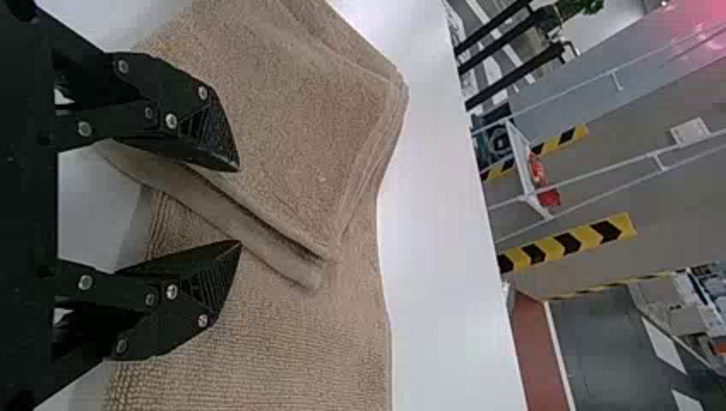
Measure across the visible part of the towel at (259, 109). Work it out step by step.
Real size: about 16.8 cm
Edge pixels: (150, 39), (370, 181)
Size in the image = sqrt((370 - 150)^2 + (181 - 39)^2) = 262 px
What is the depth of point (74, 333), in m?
0.119
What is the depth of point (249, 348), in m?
0.187
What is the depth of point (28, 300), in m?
0.099
